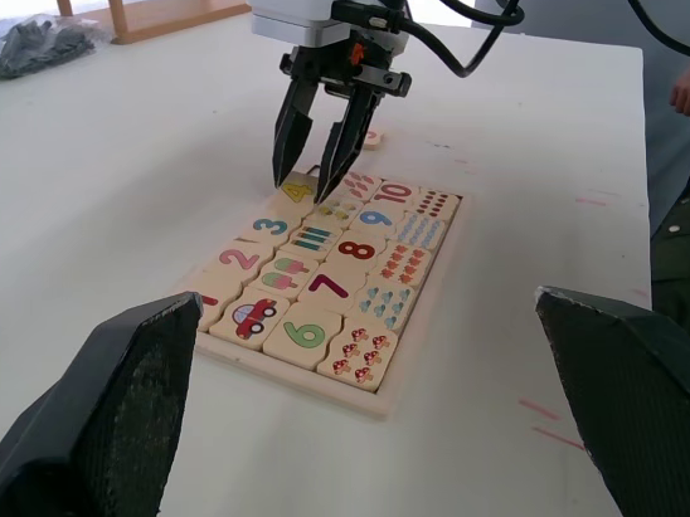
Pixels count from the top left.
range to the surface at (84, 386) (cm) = 6.1
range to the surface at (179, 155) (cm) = 38.1
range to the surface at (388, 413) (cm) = 20.3
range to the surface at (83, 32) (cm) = 61.0
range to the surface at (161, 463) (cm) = 7.7
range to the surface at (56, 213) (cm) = 30.5
